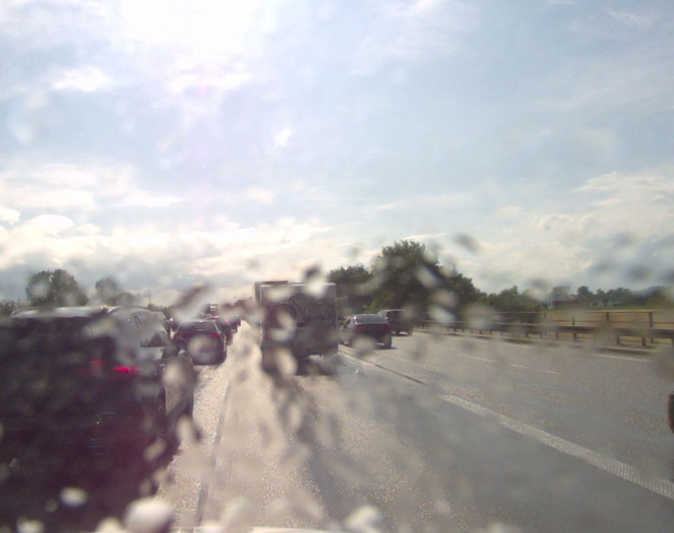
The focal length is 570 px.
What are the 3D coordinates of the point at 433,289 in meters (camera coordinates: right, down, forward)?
(9.15, 2.53, 63.03)

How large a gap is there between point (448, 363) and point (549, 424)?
29.1 feet

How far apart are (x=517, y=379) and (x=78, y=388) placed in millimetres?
10452

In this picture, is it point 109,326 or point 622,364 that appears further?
point 622,364

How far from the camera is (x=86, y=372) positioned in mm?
4320

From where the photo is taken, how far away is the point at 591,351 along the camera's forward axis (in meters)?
21.2

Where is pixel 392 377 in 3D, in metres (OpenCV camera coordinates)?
(1.11, 2.49, 13.31)

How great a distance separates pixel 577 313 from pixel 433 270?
35.7 metres

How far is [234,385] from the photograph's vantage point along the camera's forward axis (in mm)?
11799

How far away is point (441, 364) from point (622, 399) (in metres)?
6.55

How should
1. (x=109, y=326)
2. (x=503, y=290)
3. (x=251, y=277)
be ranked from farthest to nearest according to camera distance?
(x=503, y=290), (x=251, y=277), (x=109, y=326)

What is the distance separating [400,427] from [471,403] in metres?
2.42

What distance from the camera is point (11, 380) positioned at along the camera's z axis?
426cm

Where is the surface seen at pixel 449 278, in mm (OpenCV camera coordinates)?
(10792, 1512, 63659)

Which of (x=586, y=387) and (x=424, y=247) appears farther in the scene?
(x=424, y=247)

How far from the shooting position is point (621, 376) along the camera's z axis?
44.2 ft

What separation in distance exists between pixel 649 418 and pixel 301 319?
9170 millimetres

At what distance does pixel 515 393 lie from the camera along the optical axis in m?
10.8

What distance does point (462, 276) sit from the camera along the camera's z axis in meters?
64.8

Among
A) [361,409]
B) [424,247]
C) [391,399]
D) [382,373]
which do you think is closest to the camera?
[361,409]

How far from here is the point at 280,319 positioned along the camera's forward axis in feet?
52.4

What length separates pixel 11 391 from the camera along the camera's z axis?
4247 millimetres

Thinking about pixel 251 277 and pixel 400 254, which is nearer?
pixel 251 277
